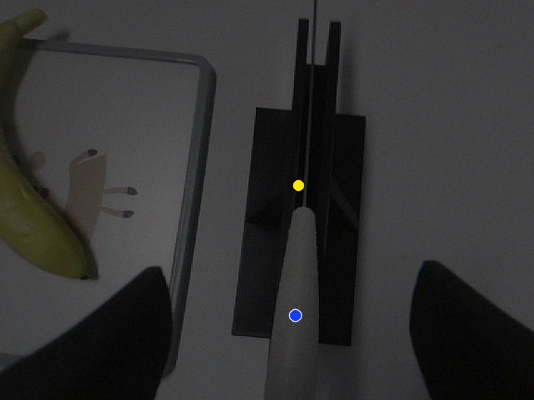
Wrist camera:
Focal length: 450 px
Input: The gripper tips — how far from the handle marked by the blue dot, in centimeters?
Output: The gap is 4.8 centimetres.
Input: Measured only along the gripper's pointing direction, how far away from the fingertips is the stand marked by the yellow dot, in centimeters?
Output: Around 7.7 centimetres forward.
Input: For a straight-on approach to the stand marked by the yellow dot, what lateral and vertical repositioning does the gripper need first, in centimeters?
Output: 0.3 centimetres right and 0.2 centimetres up, then it's aligned.
